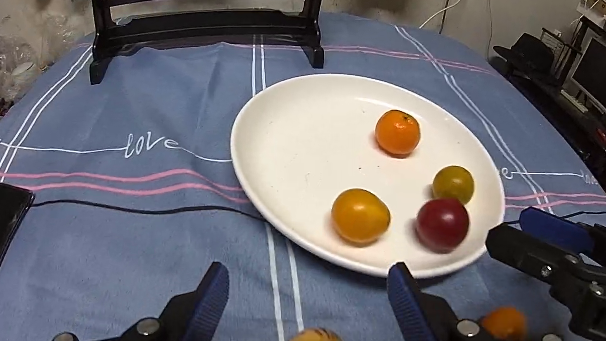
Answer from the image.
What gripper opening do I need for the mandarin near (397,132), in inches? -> ~1.8 inches.
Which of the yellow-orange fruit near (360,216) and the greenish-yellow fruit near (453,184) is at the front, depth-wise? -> The yellow-orange fruit.
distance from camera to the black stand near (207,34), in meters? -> ~0.423 meters.
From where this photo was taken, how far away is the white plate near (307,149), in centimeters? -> ~28.8 centimeters.
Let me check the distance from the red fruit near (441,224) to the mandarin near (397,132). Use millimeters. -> ~111 millimeters.
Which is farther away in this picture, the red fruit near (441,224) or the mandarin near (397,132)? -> The mandarin.
